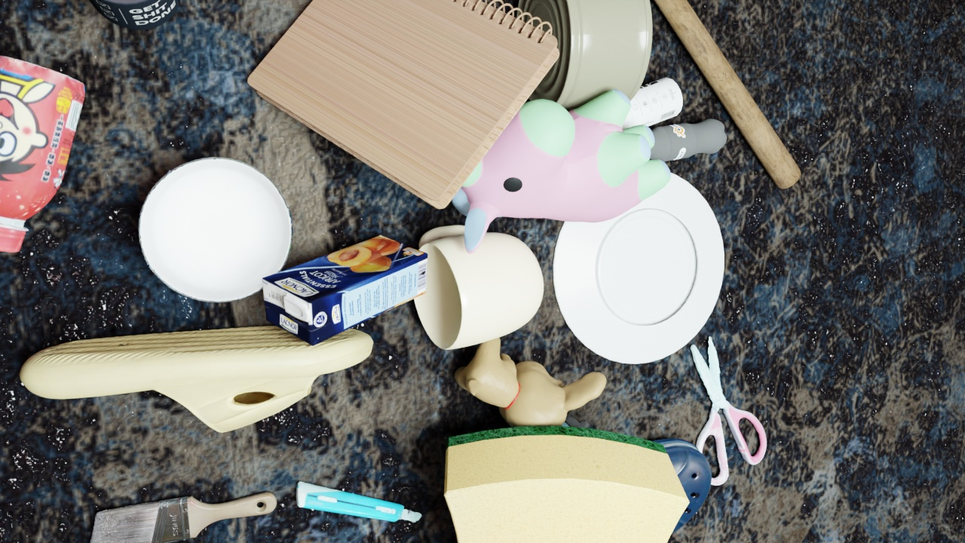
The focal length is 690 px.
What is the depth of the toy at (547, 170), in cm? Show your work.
Opposite edges: (456, 207), (663, 160)
True size ~ 19.0 cm
Apparent size = sqrt((663 - 456)**2 + (207 - 160)**2) = 212 px
Distance = focal length * true size / apparent size = 690 * 19.0 / 212 = 61.8 cm
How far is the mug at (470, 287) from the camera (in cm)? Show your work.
Opposite edges: (413, 300), (542, 300)
True size ~ 11.8 cm
Apparent size = 542 - 413 = 129 px
Distance = focal length * true size / apparent size = 690 * 11.8 / 129 = 63.1 cm
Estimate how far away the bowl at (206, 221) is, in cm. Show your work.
Opposite edges: (138, 229), (292, 229)
True size ~ 12.5 cm
Apparent size = 292 - 138 = 154 px
Distance = focal length * true size / apparent size = 690 * 12.5 / 154 = 56.0 cm
